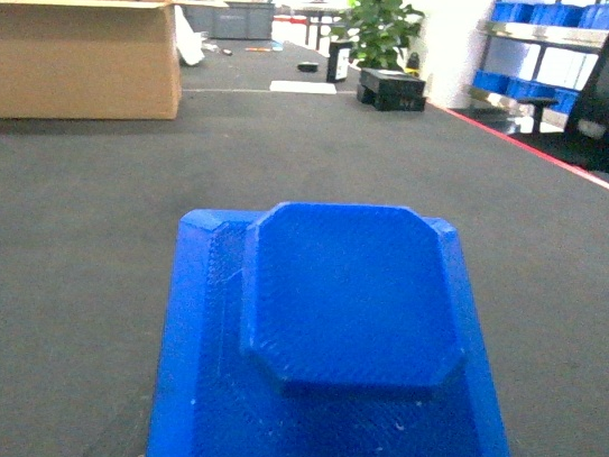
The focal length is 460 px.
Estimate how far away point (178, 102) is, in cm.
124.3
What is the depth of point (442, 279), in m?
0.066
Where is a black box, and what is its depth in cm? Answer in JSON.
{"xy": [380, 81], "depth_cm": 120.8}
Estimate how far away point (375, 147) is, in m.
0.970
